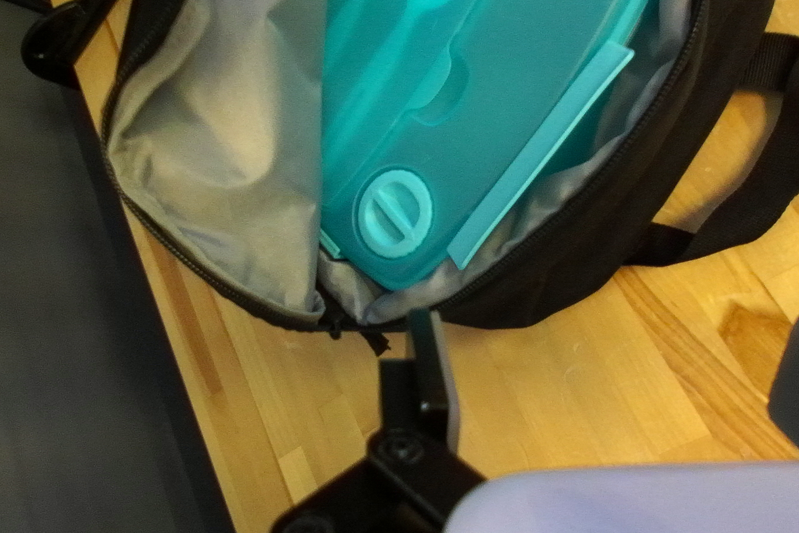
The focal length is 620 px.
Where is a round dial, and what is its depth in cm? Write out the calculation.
Pixel: (393, 213)
Edge pixels: (394, 170), (394, 258)
Apparent span = 258 - 170 = 88 px
Real span ≈ 4.2 cm
Depth = focal length × real span / apparent span = 620 × 4.2 / 88 = 29.6 cm
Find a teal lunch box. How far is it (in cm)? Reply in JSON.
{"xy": [531, 80], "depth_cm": 25.7}
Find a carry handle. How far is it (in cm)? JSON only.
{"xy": [794, 138], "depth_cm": 27.6}
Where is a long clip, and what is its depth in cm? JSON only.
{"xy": [542, 157], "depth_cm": 24.8}
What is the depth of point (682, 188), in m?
0.31
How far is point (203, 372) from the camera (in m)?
0.52
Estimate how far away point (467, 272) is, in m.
0.27
